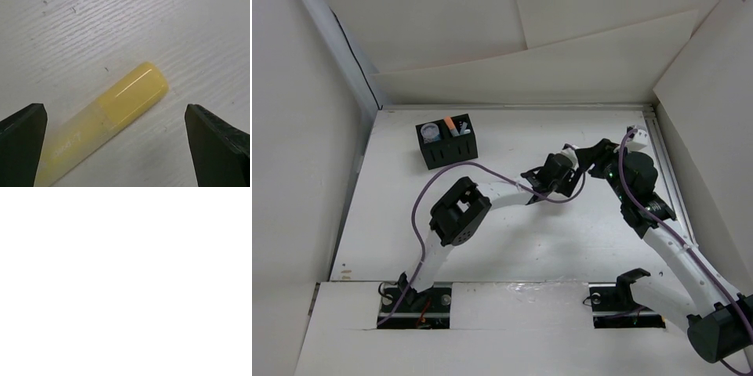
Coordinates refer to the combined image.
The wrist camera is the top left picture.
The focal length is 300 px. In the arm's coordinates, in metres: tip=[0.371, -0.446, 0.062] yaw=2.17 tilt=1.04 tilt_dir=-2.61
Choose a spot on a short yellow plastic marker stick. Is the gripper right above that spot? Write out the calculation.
Short yellow plastic marker stick: at (128, 97)
Where the gripper would land: (110, 111)
Offset right in the picture ≈ 0.011 m
Offset up in the picture ≈ 0.008 m
Picture right, in the arm's axes = (cos(yaw), sin(yaw)) = (cos(2.17), sin(2.17)) = (-0.564, 0.826)
Picture up, in the arm's axes = (-sin(yaw), cos(yaw)) = (-0.826, -0.564)
Move = offset right × picture right + offset up × picture up = 0.011 × (-0.564, 0.826) + 0.008 × (-0.826, -0.564) = (-0.013, 0.005) m
Target = tip + move = (0.371, -0.446) + (-0.013, 0.005) = (0.358, -0.441) m
Distance to move = √((-0.013)² + 0.005²) = 0.014 m
Lined up (within 0.02 m)? 0.014 < 0.02, so yes
